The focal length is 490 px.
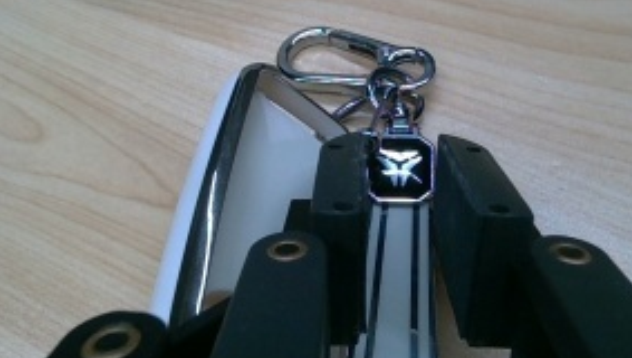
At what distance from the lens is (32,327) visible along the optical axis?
11.9 cm

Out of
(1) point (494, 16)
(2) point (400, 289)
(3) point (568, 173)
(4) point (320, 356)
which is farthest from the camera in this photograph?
(1) point (494, 16)

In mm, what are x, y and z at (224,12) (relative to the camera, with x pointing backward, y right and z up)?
(-157, -29, 54)

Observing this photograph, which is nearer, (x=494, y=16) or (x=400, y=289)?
(x=400, y=289)

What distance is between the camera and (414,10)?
0.485 feet

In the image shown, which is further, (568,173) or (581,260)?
(568,173)

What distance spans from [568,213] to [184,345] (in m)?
0.09

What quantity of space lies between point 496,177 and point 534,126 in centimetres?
5.2

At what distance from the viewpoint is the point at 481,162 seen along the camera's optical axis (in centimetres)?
8.7

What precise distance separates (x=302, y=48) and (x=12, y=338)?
0.10 meters

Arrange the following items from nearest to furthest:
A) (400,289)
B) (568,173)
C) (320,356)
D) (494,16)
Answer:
(320,356) → (400,289) → (568,173) → (494,16)

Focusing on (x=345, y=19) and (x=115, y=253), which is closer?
(x=115, y=253)

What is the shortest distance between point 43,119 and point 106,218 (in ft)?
0.13

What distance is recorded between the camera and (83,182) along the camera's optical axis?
0.443 feet

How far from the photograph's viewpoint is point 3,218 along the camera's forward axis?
133 millimetres

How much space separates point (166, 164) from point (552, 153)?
102mm

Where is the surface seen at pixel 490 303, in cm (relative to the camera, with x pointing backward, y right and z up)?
(-7.7, 2.8, -2.0)

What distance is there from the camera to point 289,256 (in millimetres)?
72

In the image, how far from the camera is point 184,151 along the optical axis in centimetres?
13.3

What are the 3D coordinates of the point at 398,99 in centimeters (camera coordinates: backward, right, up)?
(-11.7, 2.0, 1.9)

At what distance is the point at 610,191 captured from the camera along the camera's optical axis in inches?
4.49

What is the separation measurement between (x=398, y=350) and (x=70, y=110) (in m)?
0.12

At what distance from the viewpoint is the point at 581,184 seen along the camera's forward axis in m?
0.12
